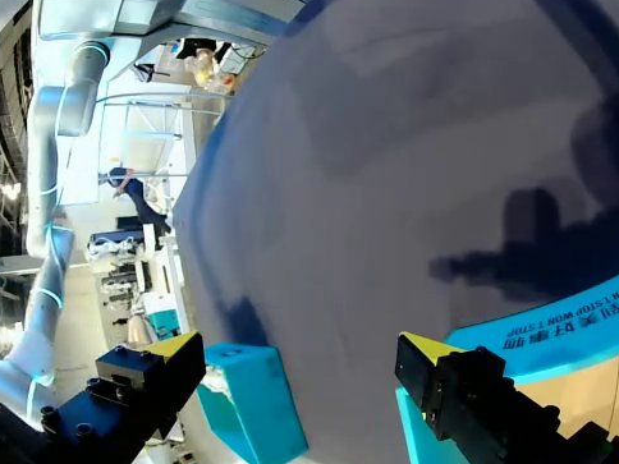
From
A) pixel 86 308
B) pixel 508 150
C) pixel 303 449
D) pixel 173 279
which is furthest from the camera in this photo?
pixel 86 308

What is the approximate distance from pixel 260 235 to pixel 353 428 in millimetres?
449

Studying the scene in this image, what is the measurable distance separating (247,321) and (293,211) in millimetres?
347

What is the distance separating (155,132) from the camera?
283.8cm

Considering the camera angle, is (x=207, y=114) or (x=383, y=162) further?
(x=207, y=114)

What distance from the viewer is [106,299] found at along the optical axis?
536.3 centimetres

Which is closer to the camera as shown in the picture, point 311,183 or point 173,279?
point 311,183

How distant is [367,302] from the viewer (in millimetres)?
382

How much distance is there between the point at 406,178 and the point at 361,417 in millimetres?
404

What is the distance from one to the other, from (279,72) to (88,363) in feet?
26.467

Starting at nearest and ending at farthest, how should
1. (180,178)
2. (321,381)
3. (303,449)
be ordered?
(321,381)
(303,449)
(180,178)

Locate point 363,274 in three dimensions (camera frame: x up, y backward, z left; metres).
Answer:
(-0.061, -0.385, -0.079)

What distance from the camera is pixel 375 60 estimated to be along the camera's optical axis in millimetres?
334

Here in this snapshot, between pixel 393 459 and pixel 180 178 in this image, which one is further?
pixel 180 178

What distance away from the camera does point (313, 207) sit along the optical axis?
0.455 m

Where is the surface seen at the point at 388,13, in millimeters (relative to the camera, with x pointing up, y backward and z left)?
(334, -300, -123)

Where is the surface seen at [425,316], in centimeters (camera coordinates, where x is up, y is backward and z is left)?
(-10.8, -31.3, -14.9)

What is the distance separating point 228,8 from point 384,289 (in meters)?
0.882

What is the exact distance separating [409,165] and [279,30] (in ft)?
2.509

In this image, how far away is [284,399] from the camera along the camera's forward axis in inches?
20.99

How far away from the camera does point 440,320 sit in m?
0.296

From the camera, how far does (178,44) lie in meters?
1.957

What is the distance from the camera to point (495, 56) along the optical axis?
0.682 ft
